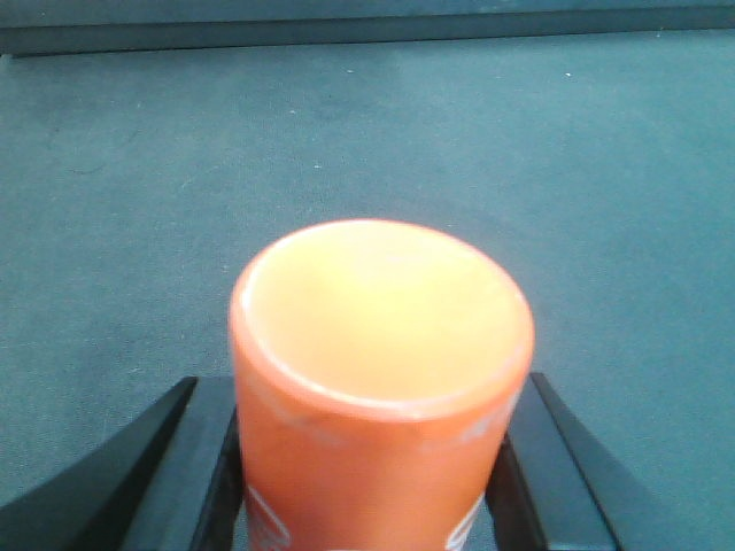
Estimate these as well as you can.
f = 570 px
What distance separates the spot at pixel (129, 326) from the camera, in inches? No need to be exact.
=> Depth: 19 inches.
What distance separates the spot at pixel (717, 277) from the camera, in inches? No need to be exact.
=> Depth: 21 inches.
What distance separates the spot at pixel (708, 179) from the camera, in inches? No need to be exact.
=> Depth: 25 inches.
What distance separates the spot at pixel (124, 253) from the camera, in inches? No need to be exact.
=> Depth: 21 inches.
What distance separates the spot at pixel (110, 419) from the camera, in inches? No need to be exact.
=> Depth: 17 inches.
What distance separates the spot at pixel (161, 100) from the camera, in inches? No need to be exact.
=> Depth: 28 inches.
